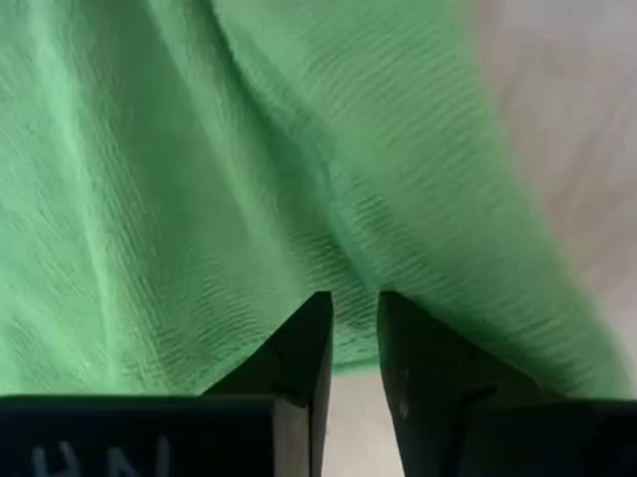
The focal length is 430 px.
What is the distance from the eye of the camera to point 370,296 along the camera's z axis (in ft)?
0.407

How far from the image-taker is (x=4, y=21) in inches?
4.84

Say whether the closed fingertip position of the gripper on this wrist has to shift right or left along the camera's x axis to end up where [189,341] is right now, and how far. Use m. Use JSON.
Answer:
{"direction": "left", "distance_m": 0.051}

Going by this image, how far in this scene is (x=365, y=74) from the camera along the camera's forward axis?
0.105 m

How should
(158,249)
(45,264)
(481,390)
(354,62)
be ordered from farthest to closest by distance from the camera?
(45,264) > (158,249) > (354,62) > (481,390)

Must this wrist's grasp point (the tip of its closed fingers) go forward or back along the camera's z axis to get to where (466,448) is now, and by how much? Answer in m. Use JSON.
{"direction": "back", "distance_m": 0.056}

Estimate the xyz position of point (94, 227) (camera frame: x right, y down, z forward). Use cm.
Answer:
(-7.0, -0.4, 13.3)

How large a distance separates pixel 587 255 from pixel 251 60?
0.102 meters

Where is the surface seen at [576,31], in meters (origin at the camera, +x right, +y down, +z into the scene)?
(0.060, -0.049, 0.101)

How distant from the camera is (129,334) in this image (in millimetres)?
140

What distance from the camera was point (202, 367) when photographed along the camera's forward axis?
0.461 feet

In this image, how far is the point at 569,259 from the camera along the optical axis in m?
0.114

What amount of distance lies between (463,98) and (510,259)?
1.69 inches

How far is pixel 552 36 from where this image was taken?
0.335 ft

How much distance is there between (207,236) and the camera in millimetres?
133

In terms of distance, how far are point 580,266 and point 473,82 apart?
0.186ft

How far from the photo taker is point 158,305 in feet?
0.444

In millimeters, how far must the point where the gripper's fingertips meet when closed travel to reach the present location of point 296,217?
34

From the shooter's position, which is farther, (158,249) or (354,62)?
(158,249)

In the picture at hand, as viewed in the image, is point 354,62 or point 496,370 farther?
point 354,62

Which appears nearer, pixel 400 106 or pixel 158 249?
pixel 400 106

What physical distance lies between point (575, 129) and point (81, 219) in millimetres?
146

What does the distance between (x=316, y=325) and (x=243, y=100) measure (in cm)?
6.7

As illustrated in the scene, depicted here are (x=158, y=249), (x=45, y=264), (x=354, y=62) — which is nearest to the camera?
(x=354, y=62)

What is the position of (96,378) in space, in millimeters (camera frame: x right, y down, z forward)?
(-84, 53, 159)

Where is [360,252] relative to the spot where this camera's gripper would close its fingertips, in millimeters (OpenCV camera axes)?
(3, -16, 12)

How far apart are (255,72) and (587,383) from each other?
0.124 m
